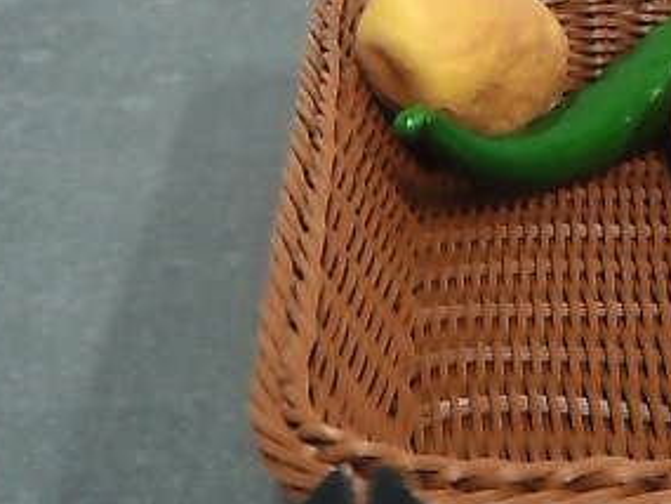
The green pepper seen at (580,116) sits 37.7 centimetres from the camera.
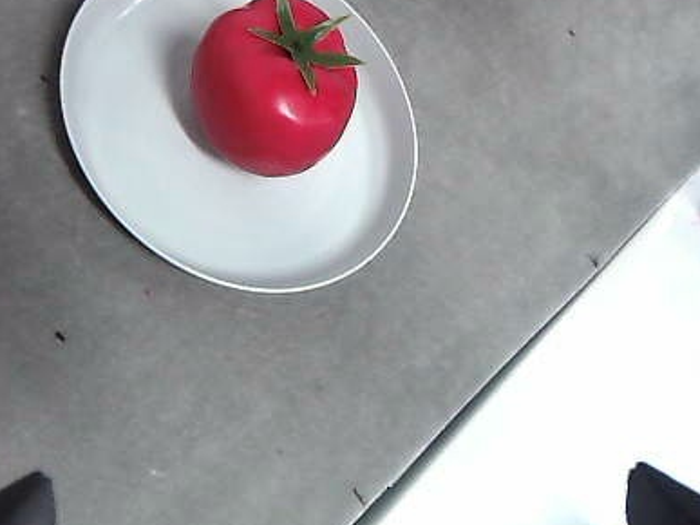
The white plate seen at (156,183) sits 39.4 centimetres from the camera.
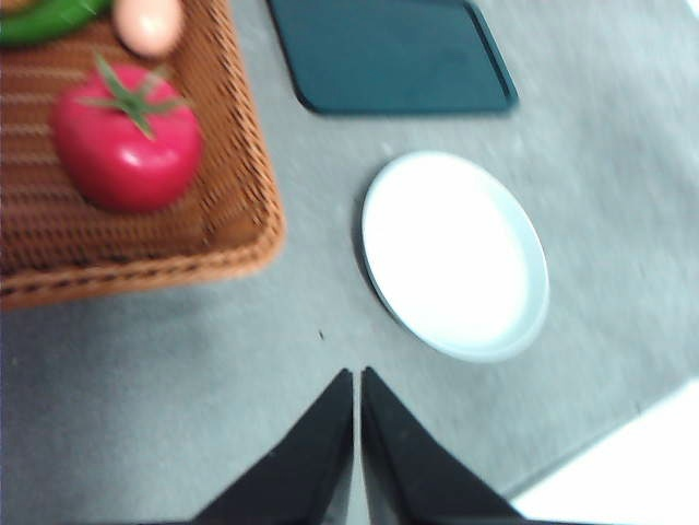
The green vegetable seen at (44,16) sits 31.6 centimetres from the camera.
